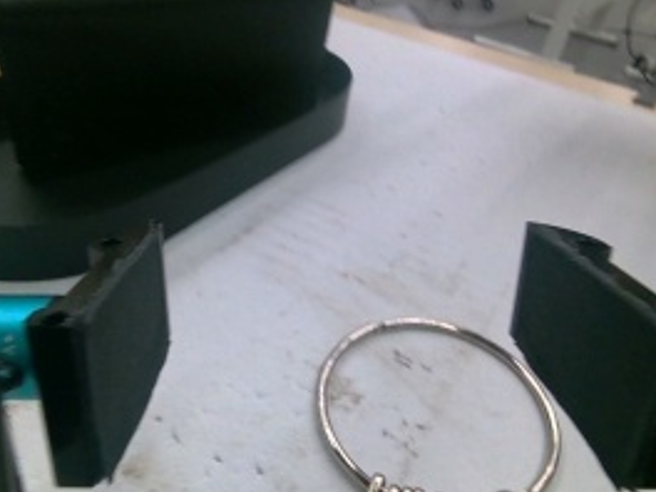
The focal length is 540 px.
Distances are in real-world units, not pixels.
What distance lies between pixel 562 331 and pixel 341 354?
0.415 feet

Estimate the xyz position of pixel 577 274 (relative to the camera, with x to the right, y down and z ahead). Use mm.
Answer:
(42, 5, 94)

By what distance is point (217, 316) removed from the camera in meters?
0.221

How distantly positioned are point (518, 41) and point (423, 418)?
2.881m

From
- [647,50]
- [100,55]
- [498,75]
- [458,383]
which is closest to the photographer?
[458,383]

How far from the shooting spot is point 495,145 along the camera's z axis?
383 mm

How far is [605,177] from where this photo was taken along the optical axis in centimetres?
36.6

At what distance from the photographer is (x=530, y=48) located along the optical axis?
2.643m

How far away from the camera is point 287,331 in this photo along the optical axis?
0.220 meters

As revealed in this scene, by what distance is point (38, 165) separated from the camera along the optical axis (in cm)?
26.9

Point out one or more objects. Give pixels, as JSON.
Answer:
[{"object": "key ring", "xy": [329, 371]}]

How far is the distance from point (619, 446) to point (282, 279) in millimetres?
176

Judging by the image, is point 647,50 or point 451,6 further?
point 451,6

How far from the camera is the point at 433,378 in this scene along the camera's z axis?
212 millimetres

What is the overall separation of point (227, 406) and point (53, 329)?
126 mm

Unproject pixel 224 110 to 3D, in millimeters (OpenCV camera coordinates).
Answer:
(-63, -82, 324)

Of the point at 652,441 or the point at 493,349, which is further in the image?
the point at 493,349

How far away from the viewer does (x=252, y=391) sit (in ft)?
0.640
